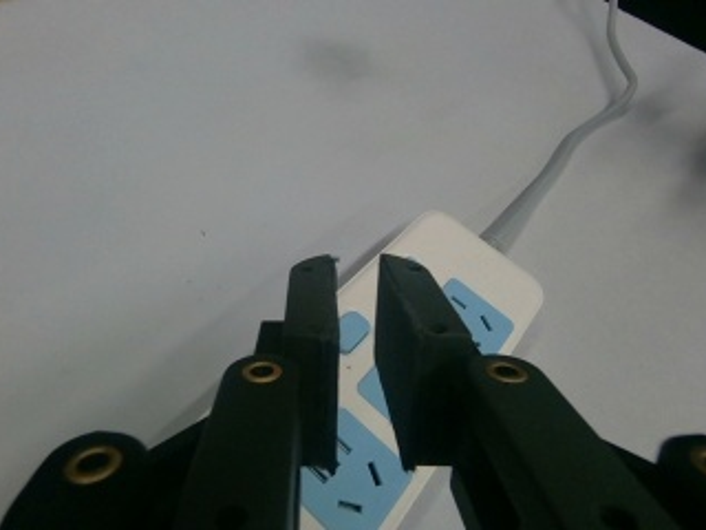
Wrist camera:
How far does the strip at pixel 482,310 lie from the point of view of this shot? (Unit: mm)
219 millimeters.
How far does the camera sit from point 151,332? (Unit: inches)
8.0 inches.
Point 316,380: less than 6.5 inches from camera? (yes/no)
Yes.
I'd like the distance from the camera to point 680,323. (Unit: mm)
291 millimeters.
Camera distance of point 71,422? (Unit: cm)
17.4 centimeters.
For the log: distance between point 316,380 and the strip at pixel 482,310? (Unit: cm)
15.3 centimeters.
